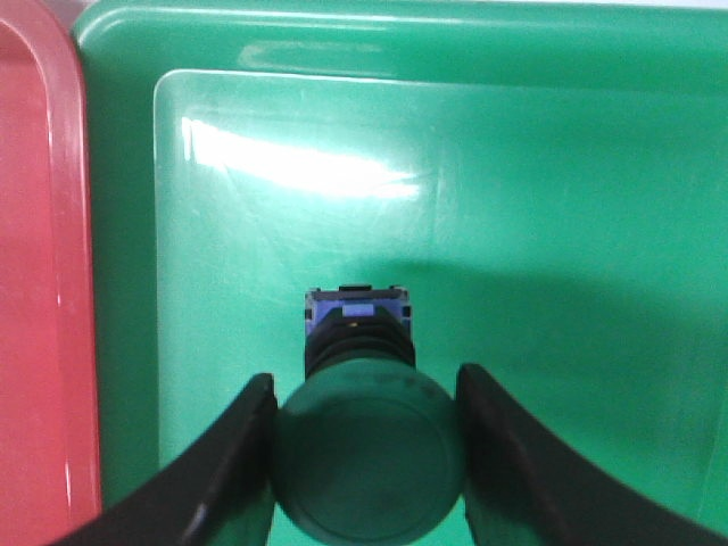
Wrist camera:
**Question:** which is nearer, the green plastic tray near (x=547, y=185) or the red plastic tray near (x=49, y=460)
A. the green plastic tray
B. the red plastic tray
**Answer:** A.

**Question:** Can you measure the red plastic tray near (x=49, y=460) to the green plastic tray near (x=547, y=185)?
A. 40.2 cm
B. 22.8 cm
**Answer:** B.

